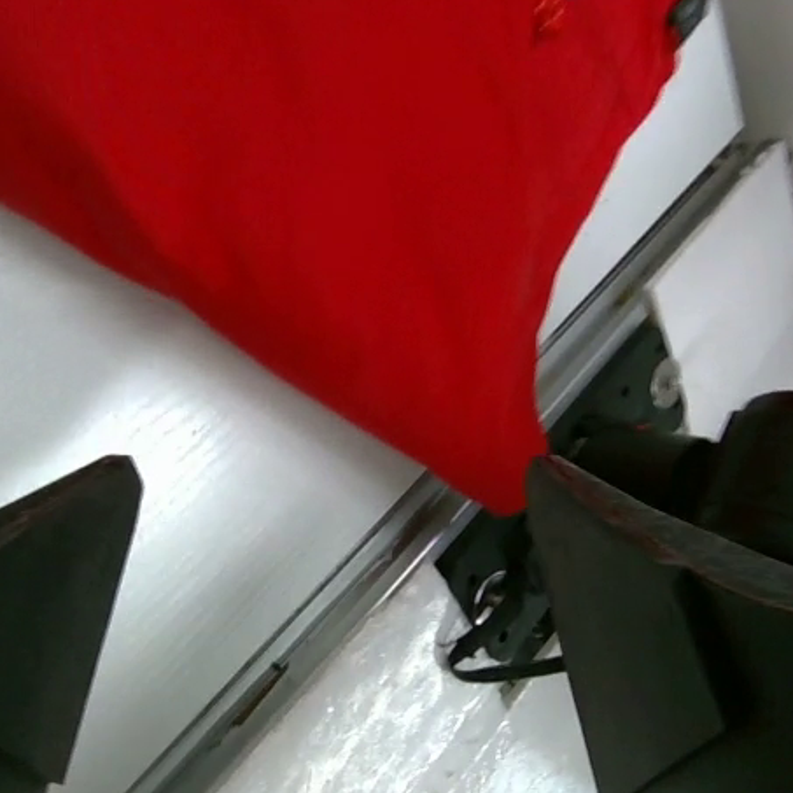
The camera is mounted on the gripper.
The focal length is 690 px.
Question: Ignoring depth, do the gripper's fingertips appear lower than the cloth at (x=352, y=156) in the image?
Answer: Yes

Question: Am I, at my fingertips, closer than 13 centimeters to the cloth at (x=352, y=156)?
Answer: Yes

